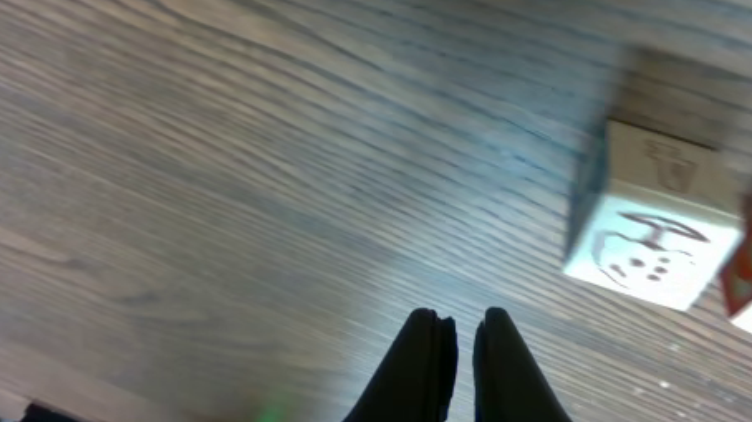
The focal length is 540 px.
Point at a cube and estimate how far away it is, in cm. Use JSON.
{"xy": [656, 204], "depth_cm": 11.6}
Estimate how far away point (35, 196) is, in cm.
22.3
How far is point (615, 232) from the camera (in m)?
0.122
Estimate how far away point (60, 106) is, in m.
0.187
